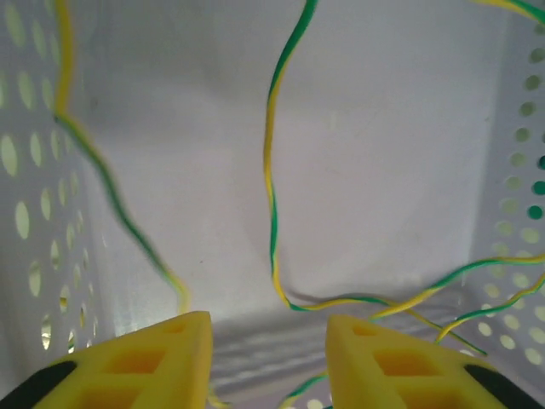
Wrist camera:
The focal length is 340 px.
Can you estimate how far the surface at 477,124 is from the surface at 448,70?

1.7 inches.

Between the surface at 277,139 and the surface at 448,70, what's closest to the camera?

The surface at 277,139.

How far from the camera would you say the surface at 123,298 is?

6.2 inches.

